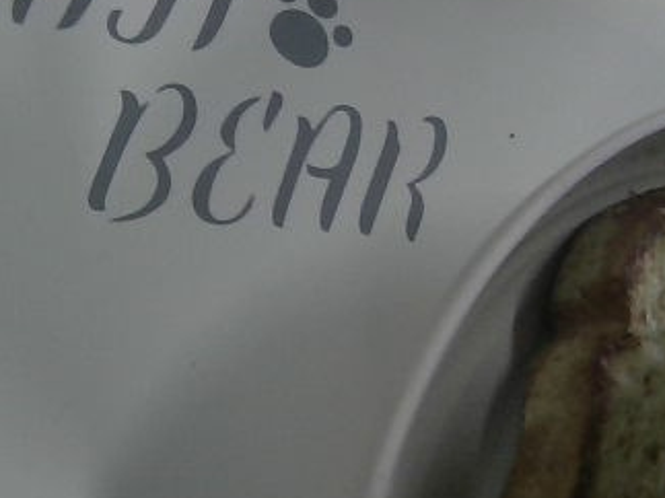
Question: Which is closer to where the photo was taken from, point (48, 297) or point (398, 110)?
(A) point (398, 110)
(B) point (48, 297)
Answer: (B) point (48, 297)

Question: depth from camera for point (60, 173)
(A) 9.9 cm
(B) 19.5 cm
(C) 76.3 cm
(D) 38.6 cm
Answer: (B) 19.5 cm

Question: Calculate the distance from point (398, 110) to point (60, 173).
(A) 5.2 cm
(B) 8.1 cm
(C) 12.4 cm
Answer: (B) 8.1 cm

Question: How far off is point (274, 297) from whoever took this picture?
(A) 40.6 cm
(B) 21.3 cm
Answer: (B) 21.3 cm

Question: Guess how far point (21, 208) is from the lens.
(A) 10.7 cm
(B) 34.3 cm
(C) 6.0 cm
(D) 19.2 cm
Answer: (D) 19.2 cm

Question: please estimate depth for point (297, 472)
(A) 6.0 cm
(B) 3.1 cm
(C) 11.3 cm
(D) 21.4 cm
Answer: (D) 21.4 cm

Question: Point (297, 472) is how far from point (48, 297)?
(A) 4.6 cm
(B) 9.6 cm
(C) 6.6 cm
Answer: (C) 6.6 cm

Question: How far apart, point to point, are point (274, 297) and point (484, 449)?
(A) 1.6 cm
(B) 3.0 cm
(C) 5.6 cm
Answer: (C) 5.6 cm

